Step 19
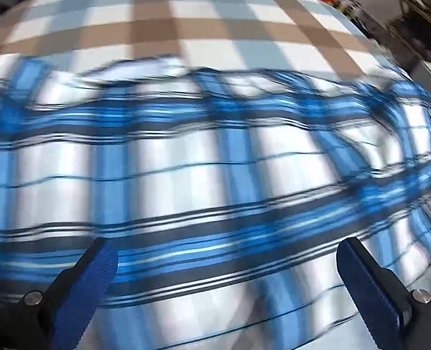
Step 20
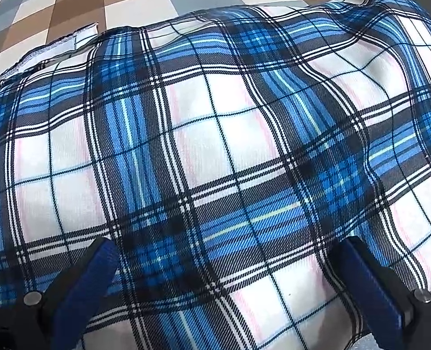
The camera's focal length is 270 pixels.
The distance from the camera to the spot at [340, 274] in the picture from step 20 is 106 millimeters.
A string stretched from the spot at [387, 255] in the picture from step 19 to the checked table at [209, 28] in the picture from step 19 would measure 322 millimeters.
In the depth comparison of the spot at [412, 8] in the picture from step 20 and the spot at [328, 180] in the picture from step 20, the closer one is the spot at [328, 180] in the picture from step 20.
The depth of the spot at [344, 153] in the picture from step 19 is 193 millimeters.
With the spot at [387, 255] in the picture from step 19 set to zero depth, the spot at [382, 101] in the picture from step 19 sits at 52 millimeters.
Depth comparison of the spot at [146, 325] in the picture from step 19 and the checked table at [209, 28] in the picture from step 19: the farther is the checked table at [209, 28] in the picture from step 19.
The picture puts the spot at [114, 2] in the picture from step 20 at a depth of 219 millimeters.
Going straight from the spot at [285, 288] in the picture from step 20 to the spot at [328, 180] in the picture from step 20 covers 49 millimeters.
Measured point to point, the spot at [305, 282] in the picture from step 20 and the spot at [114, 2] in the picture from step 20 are 282 millimeters apart.
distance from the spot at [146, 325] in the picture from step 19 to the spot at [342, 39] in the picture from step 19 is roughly 459 millimeters
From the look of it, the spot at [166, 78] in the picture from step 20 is 120 millimeters from the camera.
